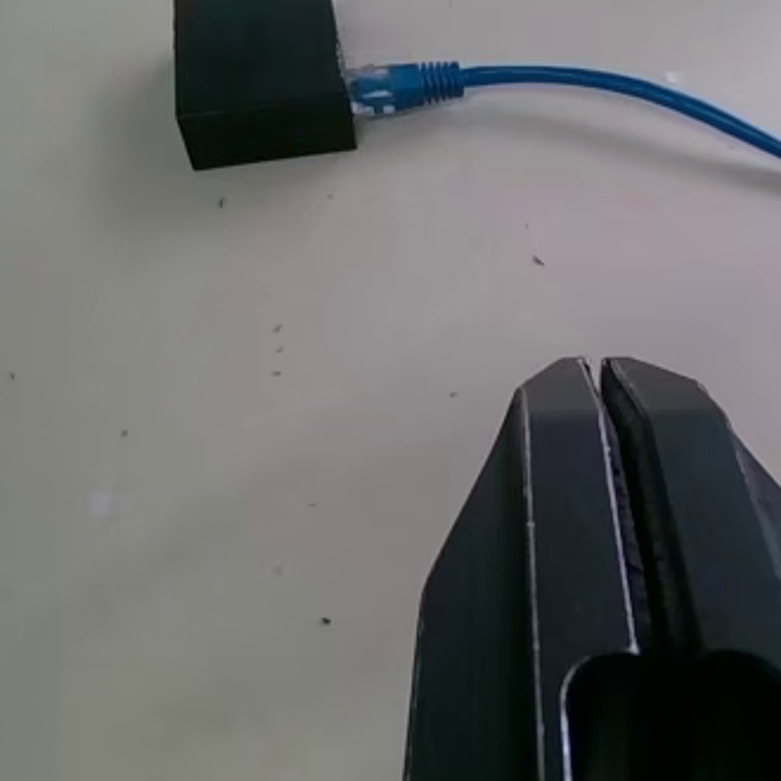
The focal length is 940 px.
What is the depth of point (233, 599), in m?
0.160
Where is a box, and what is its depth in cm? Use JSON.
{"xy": [261, 72], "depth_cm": 23.3}
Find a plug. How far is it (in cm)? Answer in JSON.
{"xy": [396, 84], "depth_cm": 24.2}
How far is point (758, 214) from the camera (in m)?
0.223
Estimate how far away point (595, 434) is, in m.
0.077
